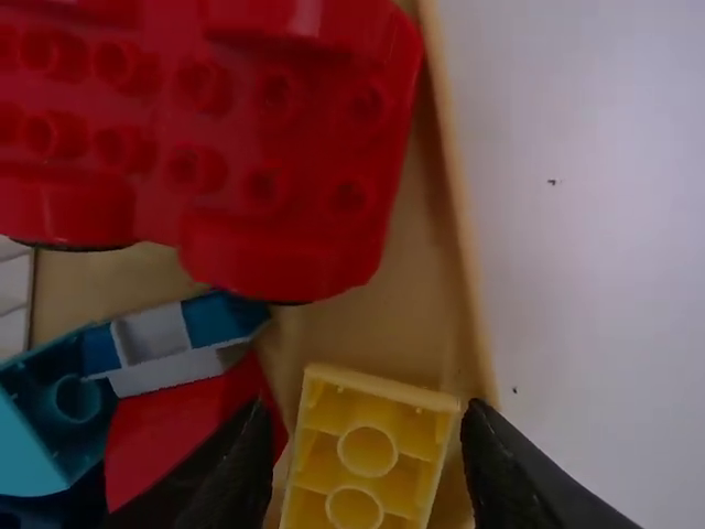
[INFO] horizontal and vertical TCP correction for the yellow block: 0.1cm right, 0.7cm down.
